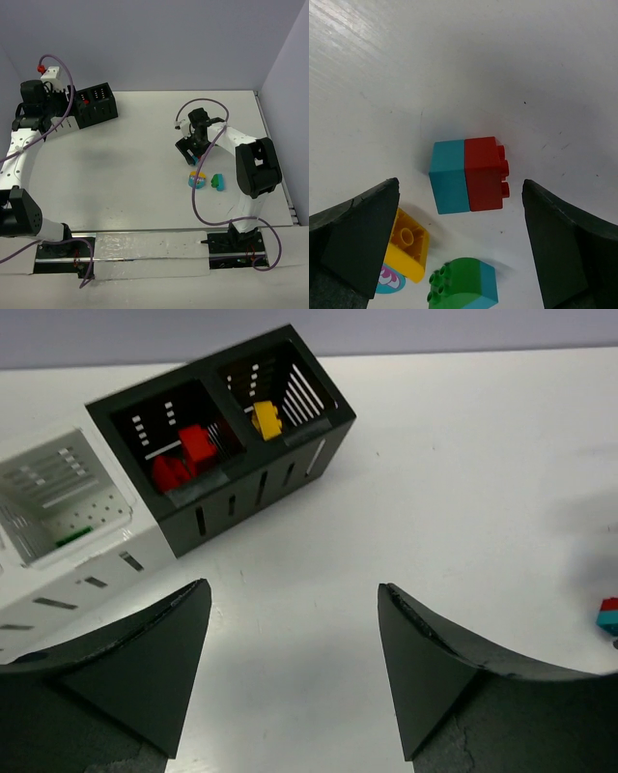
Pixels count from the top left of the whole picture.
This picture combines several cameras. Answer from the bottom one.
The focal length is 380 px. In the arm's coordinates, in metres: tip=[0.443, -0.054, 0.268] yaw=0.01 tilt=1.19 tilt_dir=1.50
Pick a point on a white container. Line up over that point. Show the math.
White container: pixel (58, 502)
Spot straight below the gripper: (252, 633)
Offset right in the picture ≈ -0.184 m
Offset up in the picture ≈ 0.107 m
Picture right, in the arm's axes = (cos(yaw), sin(yaw)) = (cos(0.01), sin(0.01)) = (1.000, 0.010)
Picture up, in the arm's axes = (-sin(yaw), cos(yaw)) = (-0.010, 1.000)
Move = offset right · picture right + offset up · picture up = -0.184 · (1.000, 0.010) + 0.107 · (-0.010, 1.000) = (-0.185, 0.105) m
Target = tip + move = (0.443, -0.054) + (-0.185, 0.105) = (0.258, 0.051) m
Length of the move = √((-0.185)² + 0.105²) = 0.213 m
Already lined up (within 0.02 m)? 0.213 ≥ 0.02, so no
